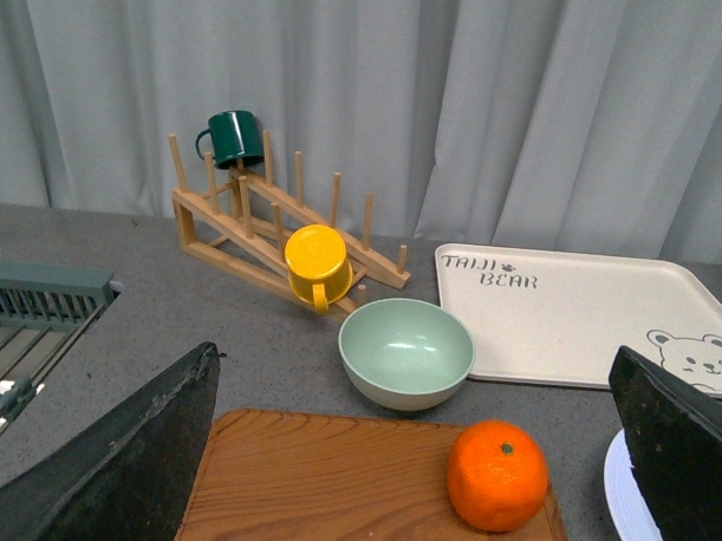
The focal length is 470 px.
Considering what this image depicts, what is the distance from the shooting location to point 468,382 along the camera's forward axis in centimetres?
50.4

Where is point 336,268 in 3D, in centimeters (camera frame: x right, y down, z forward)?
(-2.7, -0.2, 50.8)

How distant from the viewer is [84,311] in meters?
0.623

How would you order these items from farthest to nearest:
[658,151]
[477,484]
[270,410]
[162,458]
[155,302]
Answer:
[658,151], [155,302], [270,410], [477,484], [162,458]

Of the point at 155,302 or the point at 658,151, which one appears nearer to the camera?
the point at 155,302

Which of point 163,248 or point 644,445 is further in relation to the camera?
point 163,248

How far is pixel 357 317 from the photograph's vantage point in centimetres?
49.9

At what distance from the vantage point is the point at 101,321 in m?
0.557

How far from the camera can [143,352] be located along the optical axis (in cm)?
51.6

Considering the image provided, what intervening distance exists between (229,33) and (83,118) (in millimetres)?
258

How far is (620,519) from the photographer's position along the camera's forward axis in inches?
13.84

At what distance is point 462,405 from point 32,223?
0.712 meters

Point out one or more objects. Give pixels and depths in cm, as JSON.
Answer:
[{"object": "orange", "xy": [498, 474], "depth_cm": 32.7}]

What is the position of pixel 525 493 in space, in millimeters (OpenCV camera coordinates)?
(115, 156, 325)

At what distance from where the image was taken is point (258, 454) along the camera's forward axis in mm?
402

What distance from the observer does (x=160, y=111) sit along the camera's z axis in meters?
0.688

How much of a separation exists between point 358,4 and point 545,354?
483mm

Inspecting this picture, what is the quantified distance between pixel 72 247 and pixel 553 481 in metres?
0.694
